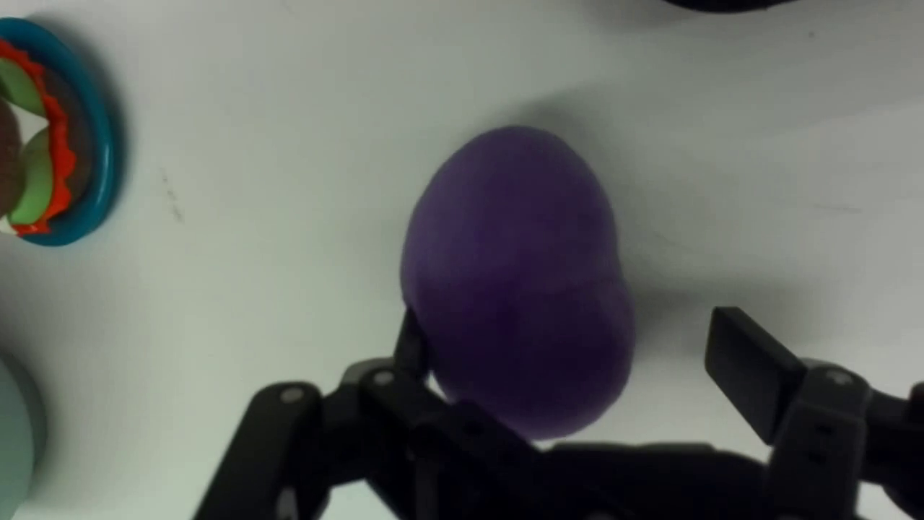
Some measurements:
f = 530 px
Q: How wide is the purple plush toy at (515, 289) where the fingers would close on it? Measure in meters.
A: I'd put it at 0.058 m.
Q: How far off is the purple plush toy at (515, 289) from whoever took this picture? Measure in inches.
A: Approximately 5.2 in.
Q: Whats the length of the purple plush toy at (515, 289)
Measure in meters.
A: About 0.085 m, I think.
